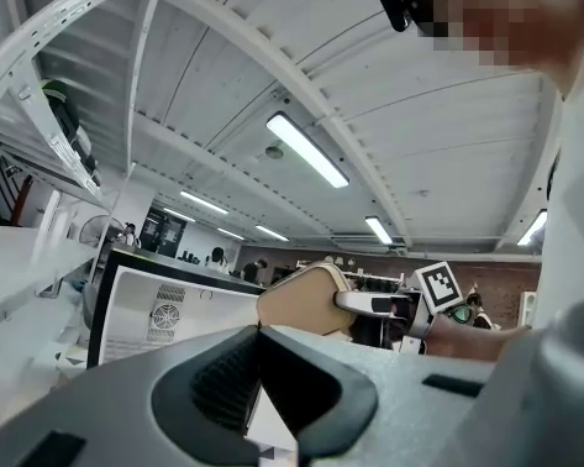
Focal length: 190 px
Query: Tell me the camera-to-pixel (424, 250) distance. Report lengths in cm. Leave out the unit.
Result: 385
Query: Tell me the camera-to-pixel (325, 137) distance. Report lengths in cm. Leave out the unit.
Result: 200
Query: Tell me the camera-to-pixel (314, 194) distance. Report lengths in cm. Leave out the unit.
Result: 336
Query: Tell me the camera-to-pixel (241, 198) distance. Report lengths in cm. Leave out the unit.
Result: 386
